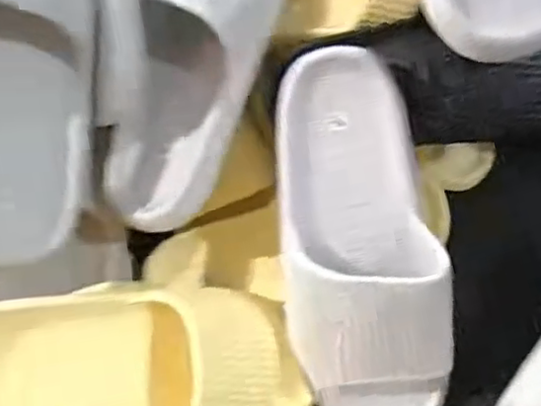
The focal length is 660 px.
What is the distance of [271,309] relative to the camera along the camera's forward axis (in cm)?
50.3

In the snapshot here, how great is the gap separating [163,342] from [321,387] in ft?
0.384

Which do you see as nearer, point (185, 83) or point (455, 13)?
point (455, 13)

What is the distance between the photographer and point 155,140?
1.763ft

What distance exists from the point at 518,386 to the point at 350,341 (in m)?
0.124

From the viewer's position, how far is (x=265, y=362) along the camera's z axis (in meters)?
0.495

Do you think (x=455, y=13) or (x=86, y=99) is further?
(x=86, y=99)

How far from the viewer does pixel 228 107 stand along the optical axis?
508mm

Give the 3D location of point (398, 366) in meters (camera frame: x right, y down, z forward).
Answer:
(0.094, 0.120, 0.469)

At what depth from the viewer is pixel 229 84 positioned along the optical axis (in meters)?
0.507

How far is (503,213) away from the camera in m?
0.565

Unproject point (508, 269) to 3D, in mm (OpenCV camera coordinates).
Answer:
(216, 60, 565)

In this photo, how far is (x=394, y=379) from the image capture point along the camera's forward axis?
47.1cm

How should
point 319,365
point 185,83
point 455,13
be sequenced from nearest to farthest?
1. point 455,13
2. point 319,365
3. point 185,83

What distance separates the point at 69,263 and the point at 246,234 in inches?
5.43

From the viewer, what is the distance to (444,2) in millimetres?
415

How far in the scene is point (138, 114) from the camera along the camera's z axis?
1.732 ft

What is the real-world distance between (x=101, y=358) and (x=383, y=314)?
0.646ft

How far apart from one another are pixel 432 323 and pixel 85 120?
284mm

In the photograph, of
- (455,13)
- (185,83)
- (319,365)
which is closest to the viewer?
(455,13)

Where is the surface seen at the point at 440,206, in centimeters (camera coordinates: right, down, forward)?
(14.6, 0.3, 54.5)
